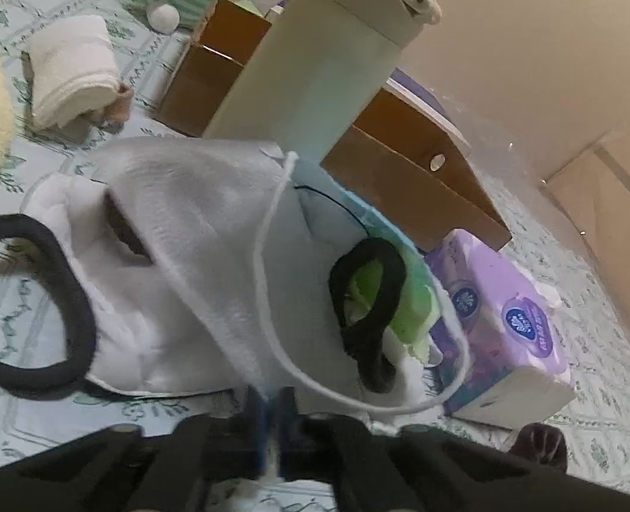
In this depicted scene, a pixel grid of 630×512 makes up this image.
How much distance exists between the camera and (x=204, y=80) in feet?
0.894

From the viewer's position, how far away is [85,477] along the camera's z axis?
0.205ft

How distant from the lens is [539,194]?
1321 millimetres

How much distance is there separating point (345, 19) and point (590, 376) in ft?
1.841

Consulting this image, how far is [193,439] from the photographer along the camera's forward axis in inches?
3.27

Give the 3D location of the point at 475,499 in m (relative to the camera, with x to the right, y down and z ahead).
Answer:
(0.027, 0.039, 0.061)

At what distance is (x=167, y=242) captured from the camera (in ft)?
0.484

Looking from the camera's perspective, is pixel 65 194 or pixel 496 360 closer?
pixel 65 194

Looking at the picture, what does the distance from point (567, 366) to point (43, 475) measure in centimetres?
31.6

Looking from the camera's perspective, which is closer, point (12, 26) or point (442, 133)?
point (12, 26)

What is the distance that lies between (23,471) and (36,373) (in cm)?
7.5

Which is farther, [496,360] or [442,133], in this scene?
[442,133]

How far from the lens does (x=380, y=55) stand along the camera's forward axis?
0.200m

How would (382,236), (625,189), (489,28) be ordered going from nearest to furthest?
(382,236) → (489,28) → (625,189)

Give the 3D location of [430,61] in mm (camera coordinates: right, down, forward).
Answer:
(413, -682, 1404)

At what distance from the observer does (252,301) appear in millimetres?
146

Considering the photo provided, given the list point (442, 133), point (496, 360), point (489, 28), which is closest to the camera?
point (496, 360)

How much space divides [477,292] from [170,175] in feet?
0.716

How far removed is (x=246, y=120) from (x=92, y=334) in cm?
13.4

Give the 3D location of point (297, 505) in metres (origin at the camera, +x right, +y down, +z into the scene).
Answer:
(-0.005, 0.104, 0.163)

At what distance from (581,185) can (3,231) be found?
2.008m

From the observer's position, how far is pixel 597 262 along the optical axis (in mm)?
1396

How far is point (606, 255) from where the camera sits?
4.726 feet
